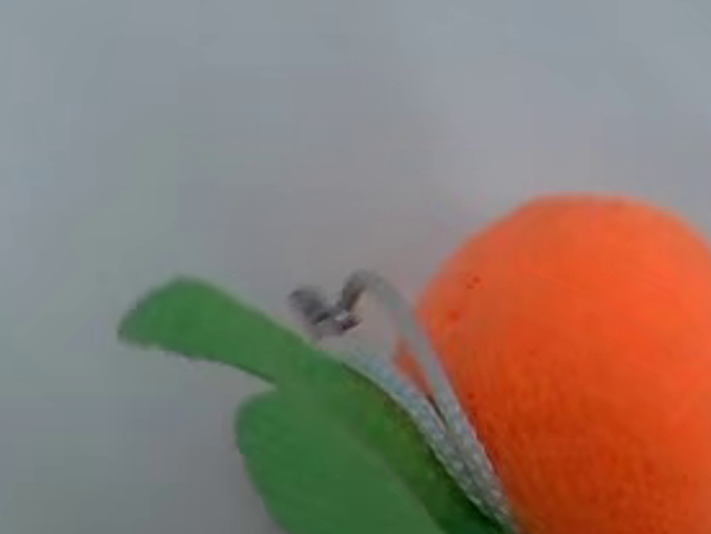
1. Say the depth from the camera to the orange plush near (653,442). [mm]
The depth is 67 millimeters.
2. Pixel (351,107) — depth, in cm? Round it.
13 centimeters.
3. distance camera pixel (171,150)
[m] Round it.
I'd say 0.12 meters.
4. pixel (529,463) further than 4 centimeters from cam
Yes.
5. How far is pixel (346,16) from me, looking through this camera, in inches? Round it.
5 inches.
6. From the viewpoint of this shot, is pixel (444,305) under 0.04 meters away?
No.
